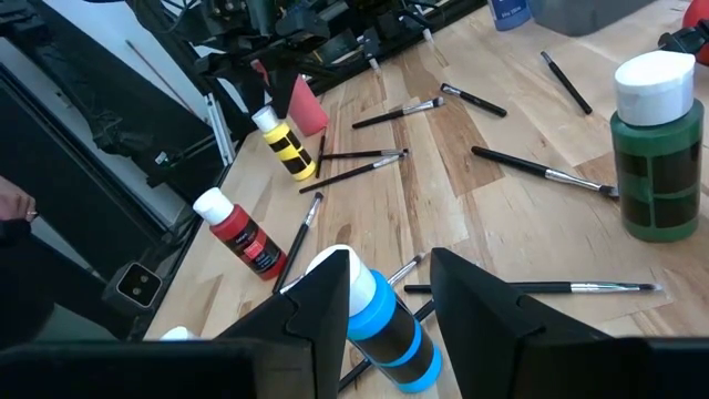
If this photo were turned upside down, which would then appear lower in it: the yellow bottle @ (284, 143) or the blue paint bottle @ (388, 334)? The yellow bottle.
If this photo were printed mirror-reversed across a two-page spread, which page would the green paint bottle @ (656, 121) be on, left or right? Left.
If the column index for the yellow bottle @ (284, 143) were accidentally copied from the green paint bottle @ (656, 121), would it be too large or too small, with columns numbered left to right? Too large.
